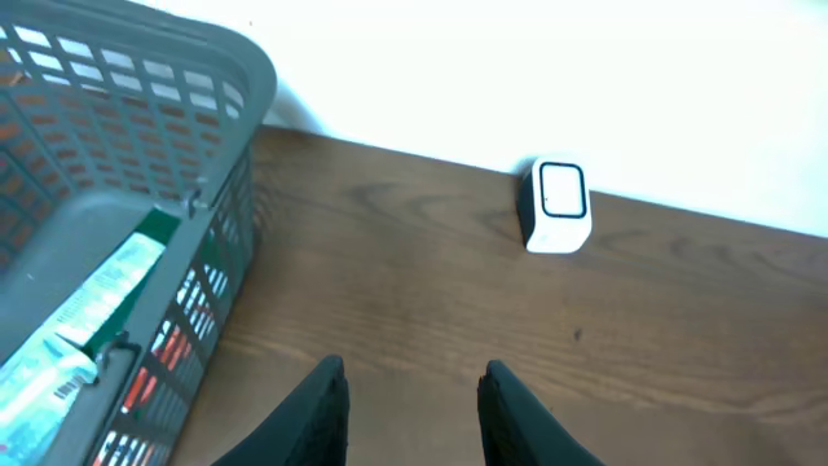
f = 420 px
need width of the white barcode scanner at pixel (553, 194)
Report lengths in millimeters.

I'd estimate 102 millimeters.

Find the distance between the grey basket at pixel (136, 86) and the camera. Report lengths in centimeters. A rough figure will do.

That's 38 centimeters.

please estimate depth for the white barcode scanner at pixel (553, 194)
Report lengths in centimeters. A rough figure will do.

Around 61 centimeters.

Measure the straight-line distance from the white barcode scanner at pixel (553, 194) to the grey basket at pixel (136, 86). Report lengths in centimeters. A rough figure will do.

It's about 51 centimeters.

